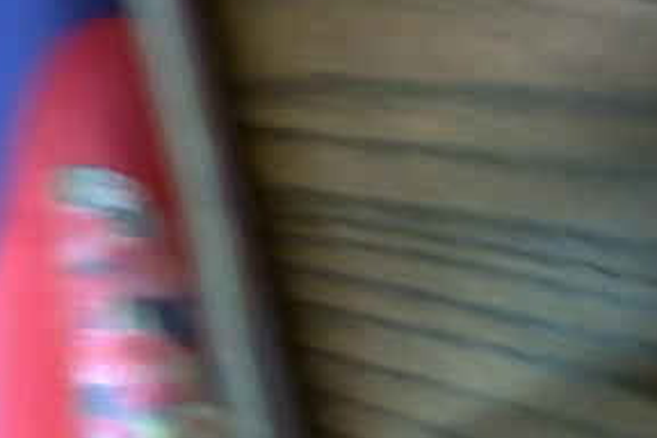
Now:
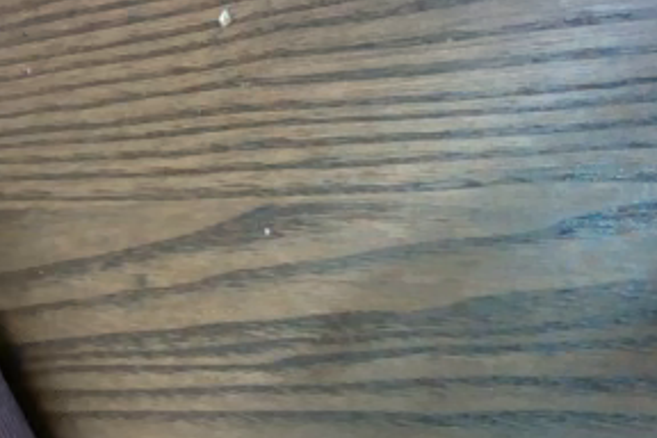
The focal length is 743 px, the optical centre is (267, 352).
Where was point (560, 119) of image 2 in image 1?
out of view
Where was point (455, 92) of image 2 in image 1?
out of view
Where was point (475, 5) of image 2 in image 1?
out of view
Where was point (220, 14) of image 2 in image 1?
out of view
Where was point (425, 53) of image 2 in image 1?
out of view
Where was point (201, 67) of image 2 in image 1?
out of view
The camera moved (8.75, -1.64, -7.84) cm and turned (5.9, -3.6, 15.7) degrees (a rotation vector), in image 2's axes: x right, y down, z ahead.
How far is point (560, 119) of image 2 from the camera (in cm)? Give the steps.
Match in image 1: out of view, so can't triangulate
Depth by eye ≈ 13.3 cm
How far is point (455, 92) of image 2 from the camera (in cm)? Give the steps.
Match in image 1: out of view, so can't triangulate
Depth by eye ≈ 14.1 cm
